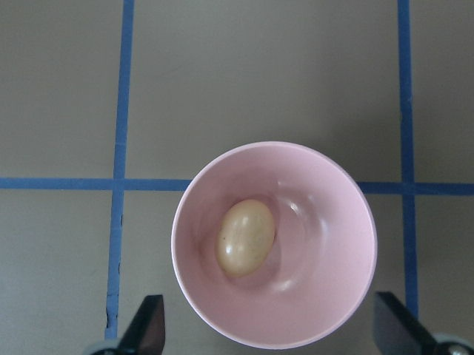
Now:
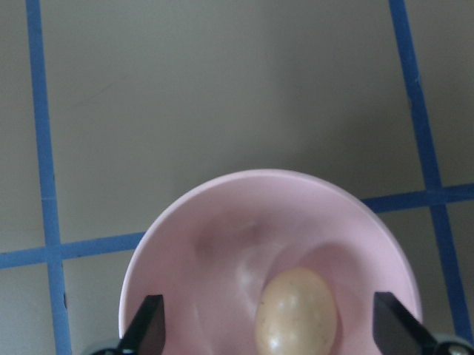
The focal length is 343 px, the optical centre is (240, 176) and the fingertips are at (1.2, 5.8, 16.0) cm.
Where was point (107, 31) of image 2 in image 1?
[185, 24]
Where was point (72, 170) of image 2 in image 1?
[141, 126]
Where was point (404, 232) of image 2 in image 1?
[380, 210]
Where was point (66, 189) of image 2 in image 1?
[134, 139]
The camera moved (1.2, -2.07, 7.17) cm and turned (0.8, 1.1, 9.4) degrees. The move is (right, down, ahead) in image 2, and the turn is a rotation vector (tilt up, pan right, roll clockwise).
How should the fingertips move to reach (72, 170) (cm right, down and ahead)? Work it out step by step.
In image 1: (141, 126)
Lens distortion: small
Without the rotation = (141, 126) rotated by (-0.8, -1.1, -9.4) degrees = (128, 148)
Disparity in x = 128 - 72 = 56 px
Pixels from centre = 128 - 240 = -112 px
Depth = (focal length * move right - pixels from centre * move ahead) / disparity = (343 * 1.2 - (-112) * 7.17) / 56 = (411.6 - (-803.04)) / 56 = 1214.64 / 56 = 21.7 cm
Right of the camera = (x - centre x) * depth / focal length = (72 - 240) * 21.7 / 343 = -10.6 cm
Down from the camera = (y - centre y) * depth / focal length = (170 - 176) * 21.7 / 343 = -0.4 cm
Offset = (right, down, depth) - fingertips = (-10.6, -0.4, 21.7) - (1.2, 5.8, 16.0) = (-11.8, -6.2, 5.7) cm
Between the fingers? no
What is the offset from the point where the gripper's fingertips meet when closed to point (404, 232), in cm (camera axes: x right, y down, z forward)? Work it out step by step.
In image 1: (380, 210)
Lens distortion: small
Without the rotation = (380, 210) rotated by (-0.8, -1.1, -9.4) degrees = (377, 192)
Disparity in y = 192 - 232 = -40 px
Pixels from centre = 192 - 176 = 16 px
Depth = (focal length * move down - pixels from centre * move ahead) / disparity = (343 * (-2.07) - 16 * 7.17) / (-40) = (-710.01 - 114.72) / (-40) = -824.73 / (-40) = 20.6 cm
Right of the camera = (x - centre x) * depth / focal length = (404 - 240) * 20.6 / 343 = 9.8 cm
Down from the camera = (y - centre y) * depth / focal length = (232 - 176) * 20.6 / 343 = 3.4 cm
Offset = (right, down, depth) - fingertips = (9.8, 3.4, 20.6) - (1.2, 5.8, 16.0) = (8.6, -2.4, 4.6) cm
Between the fingers? no
